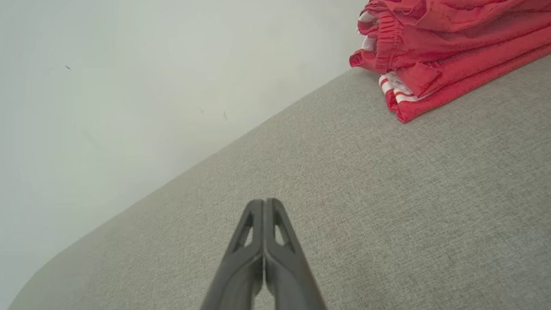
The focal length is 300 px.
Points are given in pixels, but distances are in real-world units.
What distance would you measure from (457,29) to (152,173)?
2.098 feet

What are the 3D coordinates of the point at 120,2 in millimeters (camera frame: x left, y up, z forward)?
(268, 262, 543)

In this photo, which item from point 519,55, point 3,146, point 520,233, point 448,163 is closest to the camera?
point 520,233

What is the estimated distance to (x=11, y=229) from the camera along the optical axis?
0.747 metres

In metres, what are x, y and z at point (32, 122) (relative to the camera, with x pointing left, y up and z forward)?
(0.515, 0.070, 0.626)

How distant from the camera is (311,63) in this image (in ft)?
1.972

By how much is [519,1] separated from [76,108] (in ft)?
2.329

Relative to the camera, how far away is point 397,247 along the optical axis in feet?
0.601

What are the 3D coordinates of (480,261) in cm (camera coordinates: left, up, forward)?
(-11.3, -5.8, 15.4)

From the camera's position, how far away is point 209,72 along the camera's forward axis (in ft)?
1.969

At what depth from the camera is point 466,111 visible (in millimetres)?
241

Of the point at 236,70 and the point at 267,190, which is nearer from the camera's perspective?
the point at 267,190

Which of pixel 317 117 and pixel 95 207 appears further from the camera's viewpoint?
pixel 95 207

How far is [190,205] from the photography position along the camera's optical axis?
1.218 feet

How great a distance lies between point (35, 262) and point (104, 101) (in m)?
0.577

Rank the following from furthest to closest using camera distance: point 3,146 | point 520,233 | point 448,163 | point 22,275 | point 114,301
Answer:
point 22,275
point 3,146
point 114,301
point 448,163
point 520,233

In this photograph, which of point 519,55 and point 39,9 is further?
point 39,9

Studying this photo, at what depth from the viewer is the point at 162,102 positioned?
622 mm

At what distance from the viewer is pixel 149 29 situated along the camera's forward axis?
0.564 meters

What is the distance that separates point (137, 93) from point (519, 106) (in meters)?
0.608

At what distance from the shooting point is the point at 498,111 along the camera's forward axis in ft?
0.739

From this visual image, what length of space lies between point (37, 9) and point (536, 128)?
0.725m

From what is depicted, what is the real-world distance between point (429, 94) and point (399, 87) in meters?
0.028
